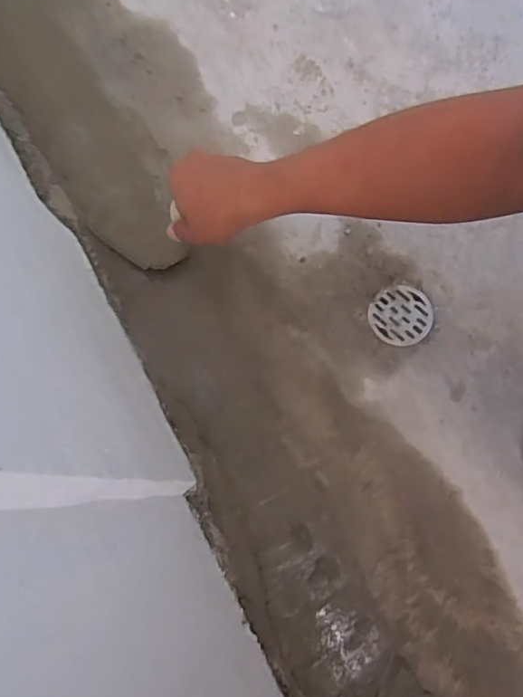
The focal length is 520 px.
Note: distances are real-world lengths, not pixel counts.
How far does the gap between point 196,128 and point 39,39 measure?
0.25 meters

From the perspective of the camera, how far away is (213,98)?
0.69 metres

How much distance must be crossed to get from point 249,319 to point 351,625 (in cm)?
34.2

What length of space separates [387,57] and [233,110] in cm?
21.5

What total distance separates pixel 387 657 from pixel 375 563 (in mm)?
88

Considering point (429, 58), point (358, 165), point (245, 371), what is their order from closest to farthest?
1. point (358, 165)
2. point (245, 371)
3. point (429, 58)

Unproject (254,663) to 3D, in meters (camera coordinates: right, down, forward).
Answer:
(-0.005, 0.301, 0.491)

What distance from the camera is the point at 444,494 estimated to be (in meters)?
0.53

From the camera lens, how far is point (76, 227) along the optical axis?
2.138 feet

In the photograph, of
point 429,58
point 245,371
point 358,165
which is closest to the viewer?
point 358,165

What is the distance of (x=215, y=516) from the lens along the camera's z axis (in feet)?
1.79

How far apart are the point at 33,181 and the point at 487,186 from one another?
0.55 metres

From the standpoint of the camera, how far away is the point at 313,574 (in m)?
0.52

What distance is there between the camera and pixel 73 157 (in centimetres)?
68.3

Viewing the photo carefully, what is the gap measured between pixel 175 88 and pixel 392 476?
1.823 ft

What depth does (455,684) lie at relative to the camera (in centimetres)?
48.0

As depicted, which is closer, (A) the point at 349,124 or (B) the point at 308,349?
(B) the point at 308,349

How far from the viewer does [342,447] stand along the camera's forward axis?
0.56 meters

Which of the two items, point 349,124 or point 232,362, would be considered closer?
point 232,362

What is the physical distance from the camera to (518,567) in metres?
0.50

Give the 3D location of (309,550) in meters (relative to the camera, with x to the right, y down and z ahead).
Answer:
(0.052, 0.211, 0.531)

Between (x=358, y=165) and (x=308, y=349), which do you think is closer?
(x=358, y=165)

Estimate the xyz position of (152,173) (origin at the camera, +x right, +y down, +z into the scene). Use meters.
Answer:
(-0.130, -0.214, 0.668)
